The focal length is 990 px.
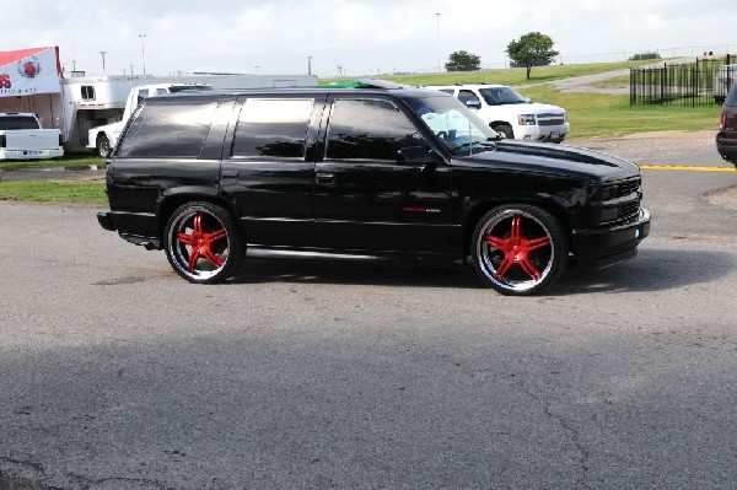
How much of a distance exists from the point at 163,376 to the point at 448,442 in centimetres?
207

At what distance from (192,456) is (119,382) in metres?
1.43

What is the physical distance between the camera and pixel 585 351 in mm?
6250

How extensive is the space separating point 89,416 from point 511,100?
21.2 m

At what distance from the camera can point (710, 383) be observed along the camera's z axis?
5488 mm

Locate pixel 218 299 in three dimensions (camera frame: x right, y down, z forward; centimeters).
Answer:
(-127, 46, 838)

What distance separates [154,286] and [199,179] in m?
1.07

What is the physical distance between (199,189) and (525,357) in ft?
12.7

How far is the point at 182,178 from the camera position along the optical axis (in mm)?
8945

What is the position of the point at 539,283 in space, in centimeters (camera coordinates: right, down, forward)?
(138, 31, 795)

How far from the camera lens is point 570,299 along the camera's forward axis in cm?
787

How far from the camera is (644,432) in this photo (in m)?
4.75

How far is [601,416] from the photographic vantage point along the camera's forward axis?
16.4 ft

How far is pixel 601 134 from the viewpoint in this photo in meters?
30.4

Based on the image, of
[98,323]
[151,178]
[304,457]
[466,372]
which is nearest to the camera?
[304,457]

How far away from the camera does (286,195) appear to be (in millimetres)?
8625

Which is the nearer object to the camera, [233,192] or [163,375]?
[163,375]

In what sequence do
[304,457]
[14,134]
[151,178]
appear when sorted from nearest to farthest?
1. [304,457]
2. [151,178]
3. [14,134]

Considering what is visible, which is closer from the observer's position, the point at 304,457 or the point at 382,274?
the point at 304,457

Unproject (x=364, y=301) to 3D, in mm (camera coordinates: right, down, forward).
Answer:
(-35, 461, 8086)

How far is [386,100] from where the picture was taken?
845cm

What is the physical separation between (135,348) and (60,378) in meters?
0.76
